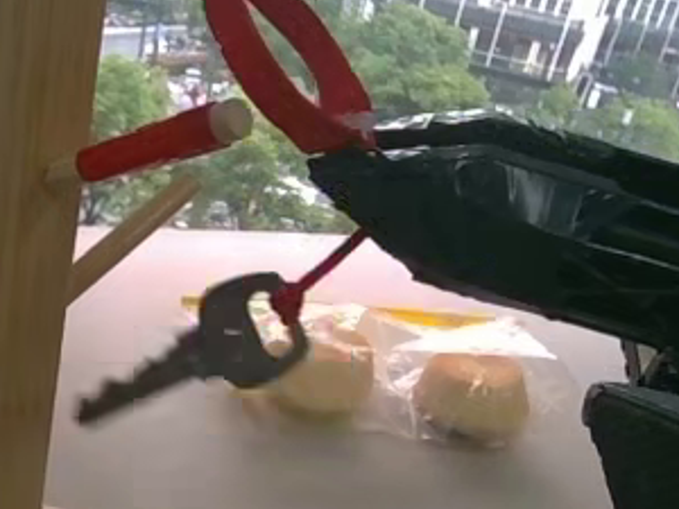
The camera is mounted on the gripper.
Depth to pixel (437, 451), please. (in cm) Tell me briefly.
Along the camera's viewing axis, pixel (437, 451) is 51.1 centimetres out.
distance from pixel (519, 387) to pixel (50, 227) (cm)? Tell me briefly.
distance from pixel (519, 387) to pixel (50, 227) is roughly 35.4 centimetres
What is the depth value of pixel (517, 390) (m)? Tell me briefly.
The range from the camera to pixel (517, 390) is 0.522 metres.
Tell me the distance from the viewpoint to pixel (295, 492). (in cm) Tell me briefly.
The camera sees pixel (295, 492) at a depth of 43.3 centimetres.
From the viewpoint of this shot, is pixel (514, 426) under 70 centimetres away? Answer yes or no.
Yes.
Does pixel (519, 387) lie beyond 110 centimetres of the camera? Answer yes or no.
No.
